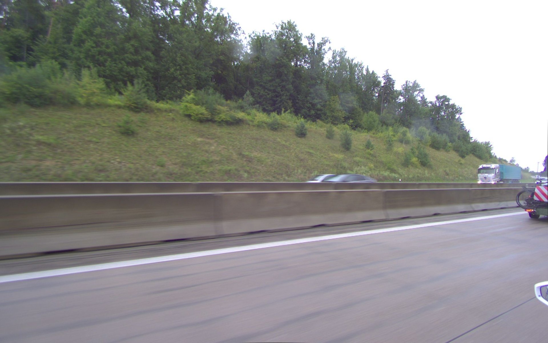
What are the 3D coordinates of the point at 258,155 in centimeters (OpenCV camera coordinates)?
(-226, -229, 3646)

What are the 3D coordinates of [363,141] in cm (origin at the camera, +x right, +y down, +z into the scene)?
(1675, -586, 5407)

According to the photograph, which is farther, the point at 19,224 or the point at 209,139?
the point at 209,139

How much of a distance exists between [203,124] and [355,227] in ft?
111

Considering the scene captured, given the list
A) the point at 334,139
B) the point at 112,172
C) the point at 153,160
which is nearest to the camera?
the point at 112,172

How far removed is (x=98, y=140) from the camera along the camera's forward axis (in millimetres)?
28473

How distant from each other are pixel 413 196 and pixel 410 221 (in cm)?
222

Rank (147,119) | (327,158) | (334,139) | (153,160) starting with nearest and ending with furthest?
(153,160), (147,119), (327,158), (334,139)

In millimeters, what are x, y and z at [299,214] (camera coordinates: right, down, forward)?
(668, 1117, 7941)

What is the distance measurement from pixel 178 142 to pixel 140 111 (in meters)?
6.26

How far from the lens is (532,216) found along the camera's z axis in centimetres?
889

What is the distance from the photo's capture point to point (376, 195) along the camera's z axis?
970cm

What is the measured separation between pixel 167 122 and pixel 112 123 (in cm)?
620

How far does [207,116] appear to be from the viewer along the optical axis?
39.7m

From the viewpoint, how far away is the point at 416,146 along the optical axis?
5932 centimetres

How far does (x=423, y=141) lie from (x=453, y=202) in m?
69.5

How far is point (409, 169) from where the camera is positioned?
52052mm

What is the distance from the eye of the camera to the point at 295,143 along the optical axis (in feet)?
143

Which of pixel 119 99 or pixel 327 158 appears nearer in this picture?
pixel 119 99

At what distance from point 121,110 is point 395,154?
48.3 m

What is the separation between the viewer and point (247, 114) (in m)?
45.5

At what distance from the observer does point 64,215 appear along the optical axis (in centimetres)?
523

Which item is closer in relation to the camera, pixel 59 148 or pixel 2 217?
pixel 2 217
